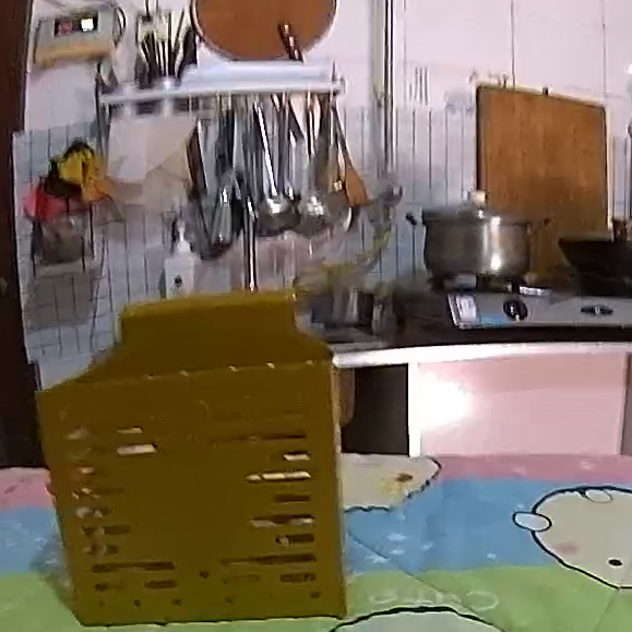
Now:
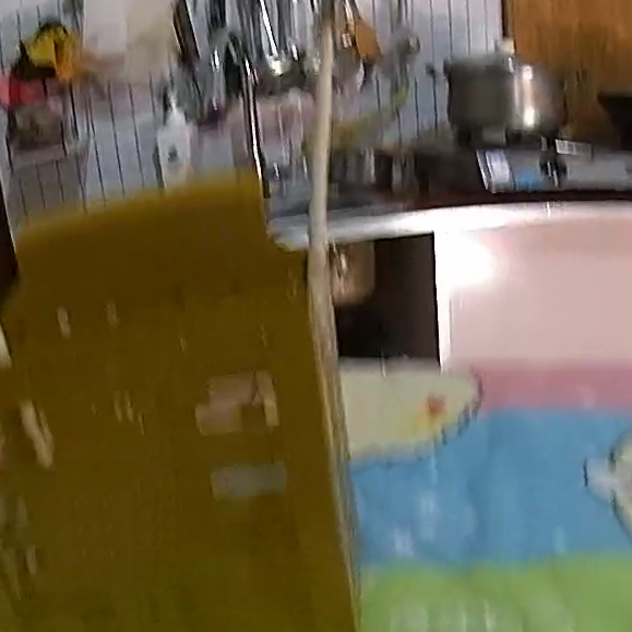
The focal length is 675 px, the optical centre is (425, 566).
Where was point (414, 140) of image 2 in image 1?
[393, 282]
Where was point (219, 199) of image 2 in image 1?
[267, 304]
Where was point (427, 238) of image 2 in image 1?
[401, 368]
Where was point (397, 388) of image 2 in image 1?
[375, 465]
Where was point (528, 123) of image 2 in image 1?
[495, 268]
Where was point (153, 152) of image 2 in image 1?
[160, 277]
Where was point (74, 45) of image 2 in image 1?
[98, 167]
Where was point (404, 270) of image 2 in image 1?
[380, 396]
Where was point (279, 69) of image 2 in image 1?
[277, 209]
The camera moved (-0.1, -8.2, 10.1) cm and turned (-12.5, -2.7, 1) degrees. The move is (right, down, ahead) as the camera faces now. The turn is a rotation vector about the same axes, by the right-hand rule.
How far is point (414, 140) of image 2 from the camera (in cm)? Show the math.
Same point in image 1: (393, 282)
Lens distortion: too large to triangulate
Depth ~ 133.2 cm
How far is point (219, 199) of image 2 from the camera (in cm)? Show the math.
Same point in image 1: (267, 304)
Lens distortion: too large to triangulate
Depth ~ 21.4 cm
